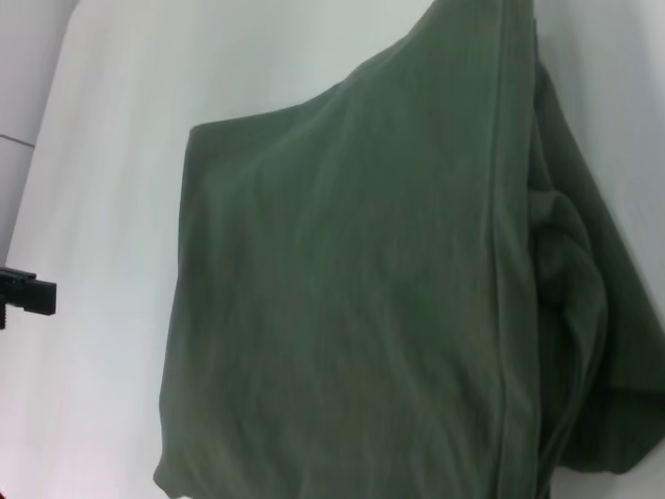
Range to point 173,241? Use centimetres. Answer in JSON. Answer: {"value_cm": 49.3}
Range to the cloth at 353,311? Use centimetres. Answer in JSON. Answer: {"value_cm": 26.6}
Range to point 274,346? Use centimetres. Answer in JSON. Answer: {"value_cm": 30.5}
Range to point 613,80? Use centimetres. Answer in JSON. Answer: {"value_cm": 24.9}
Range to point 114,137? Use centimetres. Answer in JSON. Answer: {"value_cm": 64.4}
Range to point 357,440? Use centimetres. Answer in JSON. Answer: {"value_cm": 25.1}
